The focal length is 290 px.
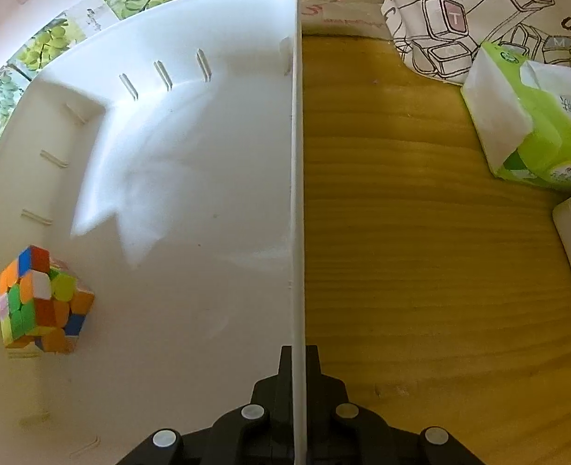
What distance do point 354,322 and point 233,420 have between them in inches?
5.81

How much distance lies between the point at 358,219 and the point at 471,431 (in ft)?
0.690

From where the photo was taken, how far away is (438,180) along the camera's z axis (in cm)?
23.6

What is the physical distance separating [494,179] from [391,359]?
203 mm

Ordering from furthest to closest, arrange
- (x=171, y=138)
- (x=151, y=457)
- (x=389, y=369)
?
(x=171, y=138) → (x=389, y=369) → (x=151, y=457)

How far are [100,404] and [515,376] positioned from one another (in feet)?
1.192

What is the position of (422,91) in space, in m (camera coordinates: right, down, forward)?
(0.148, -0.162, 0.271)

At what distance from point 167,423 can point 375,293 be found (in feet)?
0.614

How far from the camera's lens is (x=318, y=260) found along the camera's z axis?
223 mm

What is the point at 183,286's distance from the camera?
0.218 meters

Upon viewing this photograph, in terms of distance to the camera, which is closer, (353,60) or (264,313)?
(264,313)

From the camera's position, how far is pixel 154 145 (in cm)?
26.9

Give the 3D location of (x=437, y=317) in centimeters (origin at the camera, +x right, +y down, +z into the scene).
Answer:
(12.0, 6.4, 19.9)

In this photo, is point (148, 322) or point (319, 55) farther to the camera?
point (319, 55)

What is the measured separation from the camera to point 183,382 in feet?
0.601

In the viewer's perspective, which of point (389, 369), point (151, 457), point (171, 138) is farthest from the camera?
point (171, 138)

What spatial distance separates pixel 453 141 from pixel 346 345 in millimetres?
222

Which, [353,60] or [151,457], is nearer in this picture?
[151,457]

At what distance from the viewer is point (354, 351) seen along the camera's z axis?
0.650 ft

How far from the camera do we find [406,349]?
7.65 inches

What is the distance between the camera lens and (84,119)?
0.299 metres

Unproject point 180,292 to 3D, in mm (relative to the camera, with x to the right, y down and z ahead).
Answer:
(-84, 45, 217)

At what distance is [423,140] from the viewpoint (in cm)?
25.0
